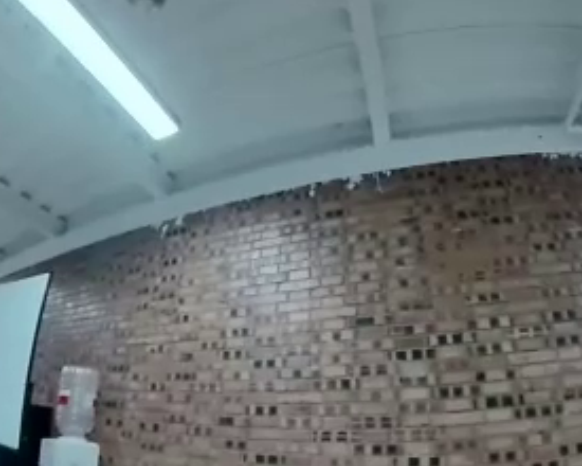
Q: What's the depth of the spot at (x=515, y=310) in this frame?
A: 145.5 cm.
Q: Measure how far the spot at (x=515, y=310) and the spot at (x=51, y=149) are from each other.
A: 365.5 cm.
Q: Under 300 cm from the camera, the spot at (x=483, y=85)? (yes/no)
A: Yes.
